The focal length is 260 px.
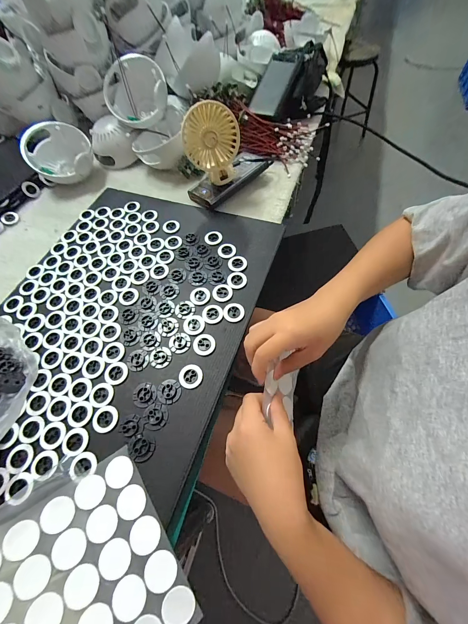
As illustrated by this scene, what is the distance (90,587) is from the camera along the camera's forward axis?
22.2cm

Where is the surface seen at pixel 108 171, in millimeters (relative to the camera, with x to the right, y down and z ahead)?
(-259, -290, 529)

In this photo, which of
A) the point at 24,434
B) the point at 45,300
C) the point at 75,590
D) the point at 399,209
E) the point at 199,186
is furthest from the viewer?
the point at 399,209

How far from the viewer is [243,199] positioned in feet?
1.559

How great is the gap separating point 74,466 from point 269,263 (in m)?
0.346

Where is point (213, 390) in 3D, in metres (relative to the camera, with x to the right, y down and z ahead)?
(-0.025, 0.093, 0.303)

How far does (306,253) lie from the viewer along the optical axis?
960 mm

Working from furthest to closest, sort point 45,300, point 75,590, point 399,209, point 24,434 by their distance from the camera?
point 399,209 → point 45,300 → point 24,434 → point 75,590

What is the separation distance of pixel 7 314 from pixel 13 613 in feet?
1.059

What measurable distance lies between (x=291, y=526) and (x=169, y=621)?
13.2 cm

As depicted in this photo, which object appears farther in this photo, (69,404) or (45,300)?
(45,300)

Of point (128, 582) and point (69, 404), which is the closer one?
point (128, 582)

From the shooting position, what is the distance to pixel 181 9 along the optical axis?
546 millimetres

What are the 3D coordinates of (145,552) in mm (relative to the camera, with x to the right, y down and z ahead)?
(-81, 219, 234)

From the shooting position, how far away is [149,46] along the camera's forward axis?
50.6 centimetres

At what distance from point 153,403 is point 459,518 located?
0.898 ft

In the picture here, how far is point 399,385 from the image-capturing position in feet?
0.824

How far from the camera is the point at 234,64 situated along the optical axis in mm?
575

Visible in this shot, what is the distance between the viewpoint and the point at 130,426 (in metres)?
0.285

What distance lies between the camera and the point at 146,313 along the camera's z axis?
0.357 m

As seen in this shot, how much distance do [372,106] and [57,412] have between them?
2772mm

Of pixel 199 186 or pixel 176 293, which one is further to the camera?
pixel 199 186

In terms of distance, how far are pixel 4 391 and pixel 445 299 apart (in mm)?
486
